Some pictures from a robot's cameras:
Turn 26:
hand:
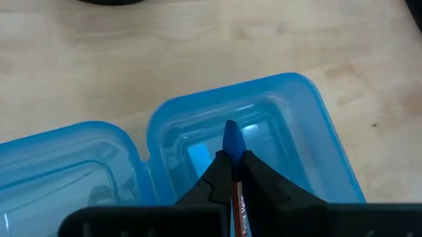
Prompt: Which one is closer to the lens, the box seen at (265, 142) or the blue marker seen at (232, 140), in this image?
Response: The blue marker.

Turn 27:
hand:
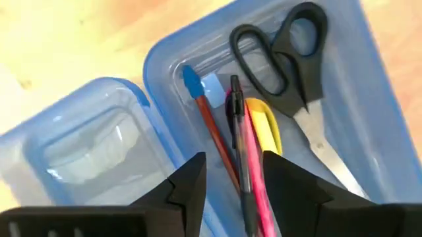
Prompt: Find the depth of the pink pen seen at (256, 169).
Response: About 162 mm.

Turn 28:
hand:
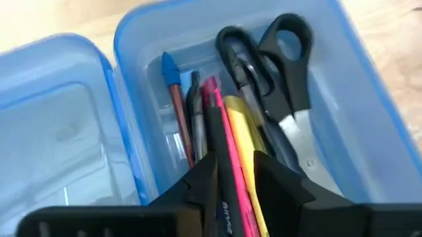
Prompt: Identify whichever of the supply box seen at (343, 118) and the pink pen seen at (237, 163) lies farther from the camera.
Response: The supply box.

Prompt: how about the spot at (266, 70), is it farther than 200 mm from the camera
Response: No.

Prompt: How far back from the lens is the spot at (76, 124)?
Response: About 136 mm.

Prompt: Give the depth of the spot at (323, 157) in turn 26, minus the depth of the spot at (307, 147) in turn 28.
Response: 61 mm.

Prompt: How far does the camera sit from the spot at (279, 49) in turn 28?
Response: About 142 mm.

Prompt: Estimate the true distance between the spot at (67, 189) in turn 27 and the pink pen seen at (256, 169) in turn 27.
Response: About 163 mm.

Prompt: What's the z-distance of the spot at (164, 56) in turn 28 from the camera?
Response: About 141 mm.

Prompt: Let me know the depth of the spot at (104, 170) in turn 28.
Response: About 133 mm.

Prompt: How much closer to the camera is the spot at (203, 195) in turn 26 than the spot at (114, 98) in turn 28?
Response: 60 mm.

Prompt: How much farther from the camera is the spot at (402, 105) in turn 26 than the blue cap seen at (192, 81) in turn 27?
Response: 110 mm.

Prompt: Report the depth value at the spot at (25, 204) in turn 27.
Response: About 177 mm.

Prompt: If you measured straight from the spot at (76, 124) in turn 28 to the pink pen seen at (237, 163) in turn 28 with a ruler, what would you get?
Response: About 105 mm.

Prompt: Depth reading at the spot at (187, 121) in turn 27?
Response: About 170 mm.

